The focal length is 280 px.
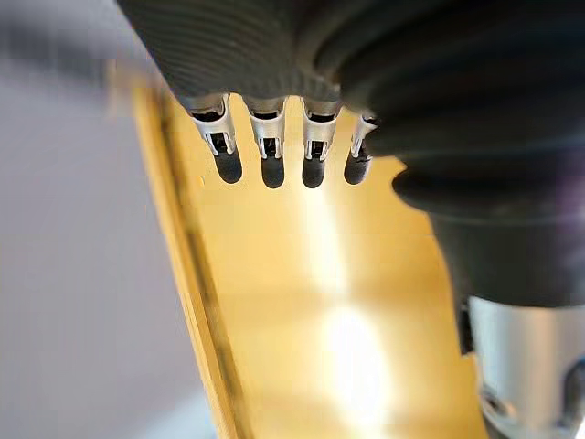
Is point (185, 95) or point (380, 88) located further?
point (185, 95)

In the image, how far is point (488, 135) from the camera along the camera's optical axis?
48 mm

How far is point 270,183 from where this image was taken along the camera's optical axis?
0.624 feet

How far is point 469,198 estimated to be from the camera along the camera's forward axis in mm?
53

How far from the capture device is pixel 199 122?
11.9 centimetres

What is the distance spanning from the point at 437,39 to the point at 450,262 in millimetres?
43

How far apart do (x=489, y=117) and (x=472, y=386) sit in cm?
28.3

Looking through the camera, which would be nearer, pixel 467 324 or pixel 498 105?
pixel 498 105

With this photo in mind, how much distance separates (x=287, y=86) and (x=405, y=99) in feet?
0.097

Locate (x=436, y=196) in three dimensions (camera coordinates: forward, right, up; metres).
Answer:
(0.055, 0.027, 0.006)

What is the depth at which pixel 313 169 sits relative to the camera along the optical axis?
173mm

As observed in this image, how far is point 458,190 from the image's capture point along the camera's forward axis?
0.054 metres

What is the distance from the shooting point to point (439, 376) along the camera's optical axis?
0.826 ft

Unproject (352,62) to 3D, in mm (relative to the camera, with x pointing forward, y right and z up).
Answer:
(54, 10, 32)

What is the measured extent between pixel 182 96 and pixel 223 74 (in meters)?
0.024

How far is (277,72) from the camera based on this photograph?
6.4cm

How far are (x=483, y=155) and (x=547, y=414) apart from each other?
4.9 cm

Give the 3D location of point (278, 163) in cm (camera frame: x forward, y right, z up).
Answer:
(18.2, -1.4, 4.3)

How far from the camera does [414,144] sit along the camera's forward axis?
56 mm

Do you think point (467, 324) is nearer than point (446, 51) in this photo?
No

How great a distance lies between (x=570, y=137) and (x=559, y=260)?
0.019m
